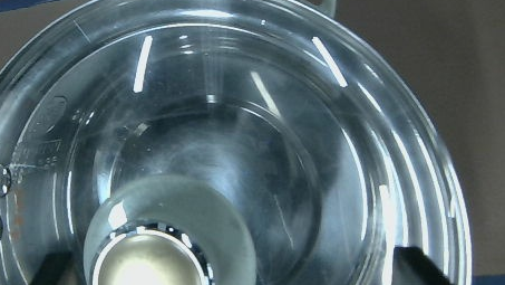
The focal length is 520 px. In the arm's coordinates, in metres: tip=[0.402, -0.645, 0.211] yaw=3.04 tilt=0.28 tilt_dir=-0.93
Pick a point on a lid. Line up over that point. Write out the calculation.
Lid: at (214, 95)
Going straight down, the gripper lands at: (246, 230)
Offset right in the image ≈ -0.026 m
Offset up in the image ≈ 0.062 m
Image right, in the arm's axes = (cos(yaw), sin(yaw)) = (cos(3.04), sin(3.04)) = (-0.995, 0.101)
Image up, in the arm's axes = (-sin(yaw), cos(yaw)) = (-0.101, -0.995)
Move = offset right × image right + offset up × image up = -0.026 × (-0.995, 0.101) + 0.062 × (-0.101, -0.995) = (0.020, -0.064) m
New position = tip + move = (0.402, -0.645) + (0.020, -0.064) = (0.422, -0.709) m
Length of the move = √(0.020² + (-0.064)²) = 0.067 m
Already lined up (within 0.02 m)? 0.067 ≥ 0.02, so no
